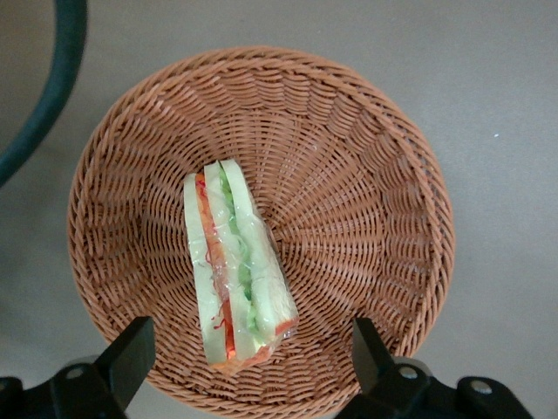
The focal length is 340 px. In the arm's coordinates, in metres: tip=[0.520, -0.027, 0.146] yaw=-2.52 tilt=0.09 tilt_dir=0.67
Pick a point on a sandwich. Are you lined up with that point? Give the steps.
Sandwich: at (234, 259)
Where the gripper would land: (267, 286)
Gap right in the image ≈ -0.022 m
Gap up in the image ≈ 0.014 m
Image right, in the arm's axes = (cos(yaw), sin(yaw)) = (cos(-2.52), sin(-2.52)) = (-0.813, -0.582)
Image up, in the arm's axes = (-sin(yaw), cos(yaw)) = (0.582, -0.813)
Move = gap right * image right + gap up * image up = -0.022 * (-0.813, -0.582) + 0.014 * (0.582, -0.813) = (0.026, 0.001) m
Goal = tip + move = (0.520, -0.027) + (0.026, 0.001) = (0.546, -0.026) m
Distance to move = sqrt(0.026^2 + 0.001^2) = 0.026 m
Lined up (within 0.02 m)? 0.026 >= 0.02, so no
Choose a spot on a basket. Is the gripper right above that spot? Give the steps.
Basket: at (374, 175)
Where the gripper would land: (267, 286)
Gap right in the image ≈ 0.078 m
Gap up in the image ≈ 0.064 m
Image right, in the arm's axes = (cos(yaw), sin(yaw)) = (cos(-2.52), sin(-2.52)) = (-0.813, -0.582)
Image up, in the arm's axes = (-sin(yaw), cos(yaw)) = (0.582, -0.813)
Move = gap right * image right + gap up * image up = 0.078 * (-0.813, -0.582) + 0.064 * (0.582, -0.813) = (-0.026, -0.097) m
Goal = tip + move = (0.520, -0.027) + (-0.026, -0.097) = (0.494, -0.124) m
Distance to move = sqrt((-0.026)^2 + (-0.097)^2) = 0.100 m
Lined up (within 0.02 m)? 0.100 >= 0.02, so no
